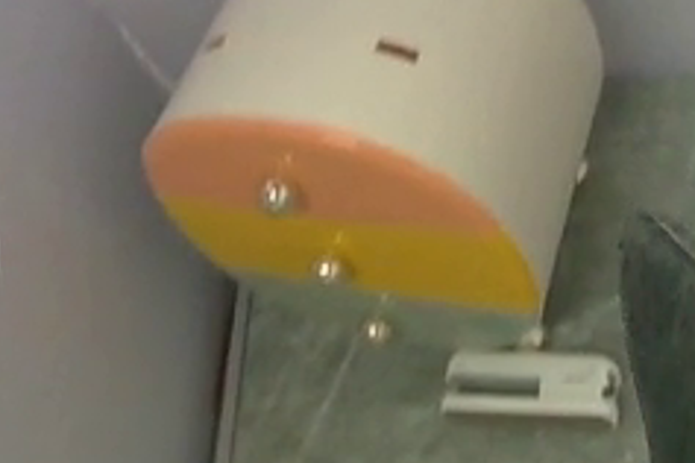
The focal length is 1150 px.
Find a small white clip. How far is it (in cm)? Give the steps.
Position in the image: (485, 385)
Endpoints: (448, 379), (617, 390)
Size in pixels = sqrt((617 - 448)**2 + (390 - 379)**2) = 169 px
True size ~ 10.2 cm
Depth = focal length * true size / size in pixels = 1150 * 10.2 / 169 = 69.4 cm
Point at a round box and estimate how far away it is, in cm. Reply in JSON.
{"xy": [373, 124], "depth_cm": 56.0}
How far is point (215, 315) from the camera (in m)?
0.846
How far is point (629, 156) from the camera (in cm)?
78.4
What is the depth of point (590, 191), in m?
0.780
